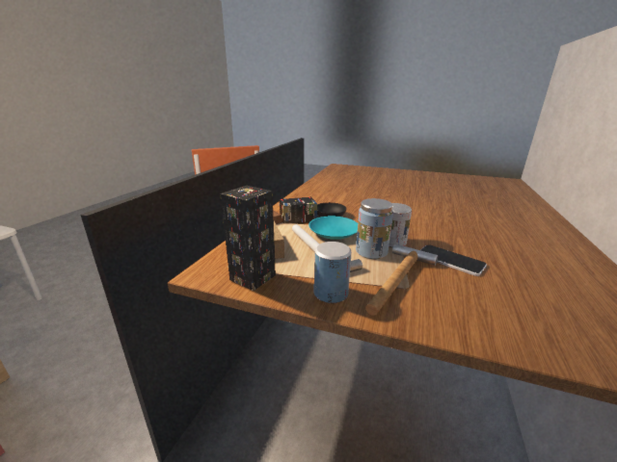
| point-to-point distance point (x=280, y=219)–the can at (x=332, y=271) | 18 inches |
| point (x=316, y=263) depth from viewpoint | 24 inches |
| distance camera to the box at (x=249, y=235) | 24 inches |
| camera-to-hammer at (x=398, y=275) distance | 27 inches |
| spatial distance point (x=319, y=214) to the box at (x=249, y=235) | 18 inches |
| extra camera distance the jar at (x=374, y=228) compared to point (x=330, y=292) | 6 inches |
